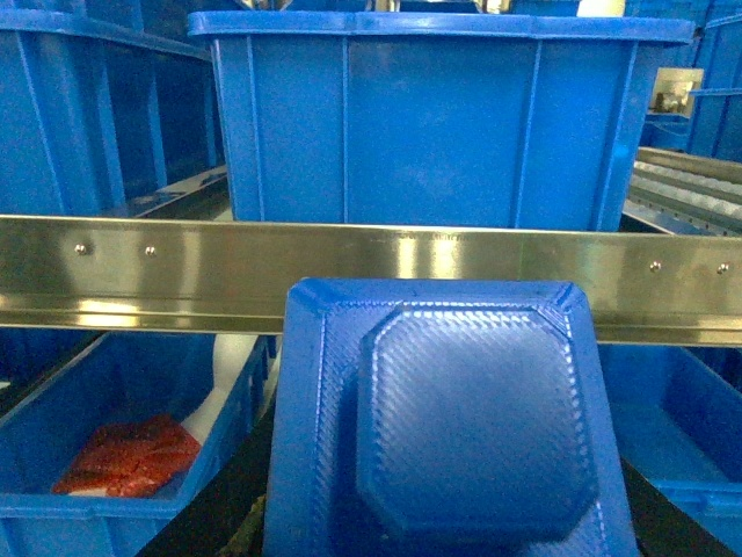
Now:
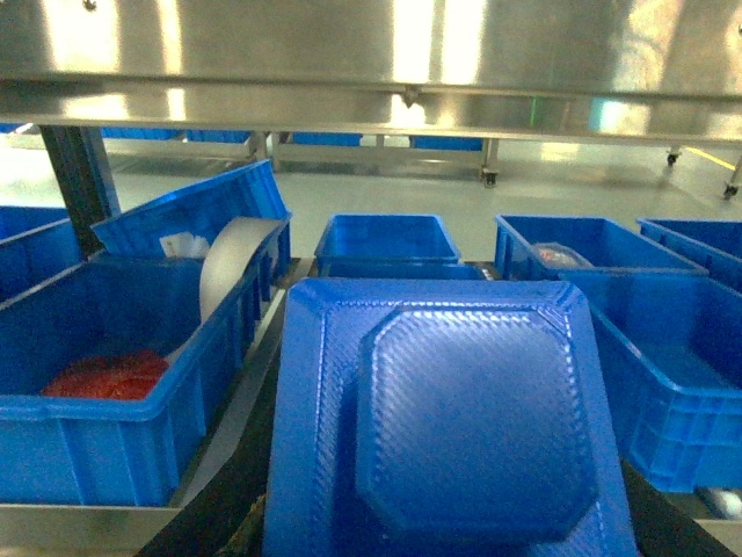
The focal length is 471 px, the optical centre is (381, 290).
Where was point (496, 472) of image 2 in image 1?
on the gripper
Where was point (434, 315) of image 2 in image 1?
moved
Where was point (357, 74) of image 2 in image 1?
hidden
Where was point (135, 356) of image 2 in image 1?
[154, 422]
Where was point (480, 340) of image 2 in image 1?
moved
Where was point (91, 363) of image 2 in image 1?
[114, 430]
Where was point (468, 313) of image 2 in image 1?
moved
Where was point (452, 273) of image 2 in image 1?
hidden
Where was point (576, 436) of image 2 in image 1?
on the gripper
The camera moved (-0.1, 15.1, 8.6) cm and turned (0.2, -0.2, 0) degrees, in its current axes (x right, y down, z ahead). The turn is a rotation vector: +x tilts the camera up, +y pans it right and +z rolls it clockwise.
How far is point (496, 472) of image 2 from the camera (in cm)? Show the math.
Match in image 1: it moves with the camera, so can't triangulate
Estimated depth ~ 6.0 cm
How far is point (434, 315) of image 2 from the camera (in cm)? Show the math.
Match in image 1: it moved, so can't triangulate
Estimated depth ~ 6.3 cm
